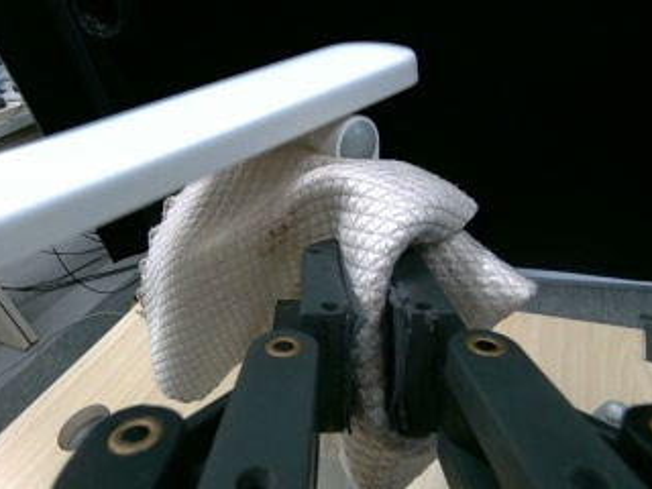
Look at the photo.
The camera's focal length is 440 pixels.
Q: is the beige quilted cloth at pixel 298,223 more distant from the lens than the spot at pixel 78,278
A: No.
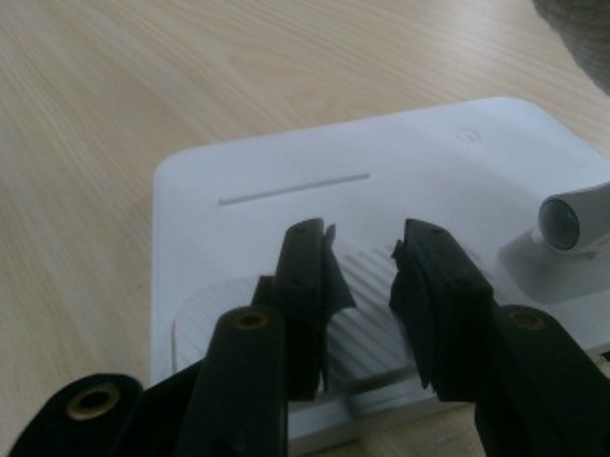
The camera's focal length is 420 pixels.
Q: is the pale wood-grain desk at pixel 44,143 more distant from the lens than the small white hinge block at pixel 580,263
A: Yes.
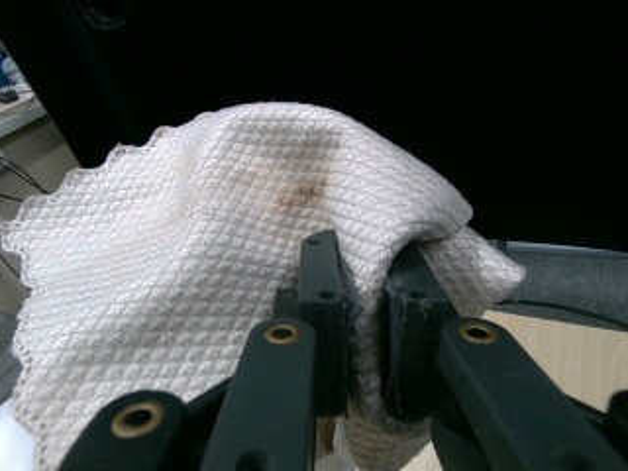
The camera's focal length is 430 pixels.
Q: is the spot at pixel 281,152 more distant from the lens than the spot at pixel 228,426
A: Yes.
